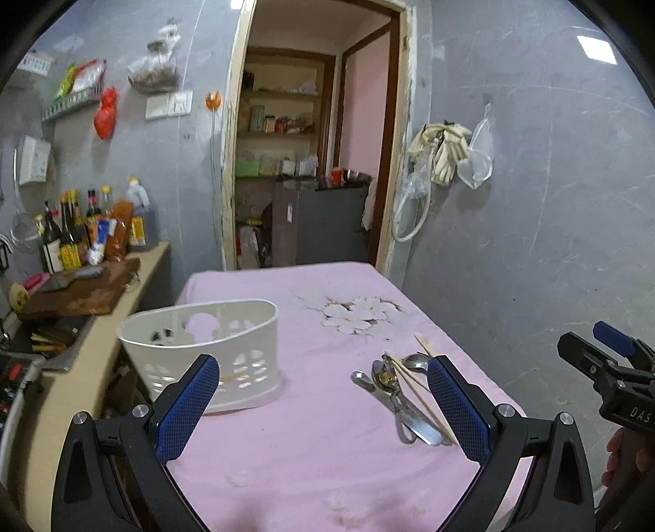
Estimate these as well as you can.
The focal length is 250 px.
Can you tell how far the counter at x=127, y=335 is from the camera (centimetres)? Number only. 21.5
Please tell me the depth of the white slotted utensil caddy at x=204, y=348 as seen from the camera. Measure in centimetres. Number only. 22.2
Give the depth of the spot at x=266, y=454 relative to the camera. Measure in centimetres. Number only. 23.3
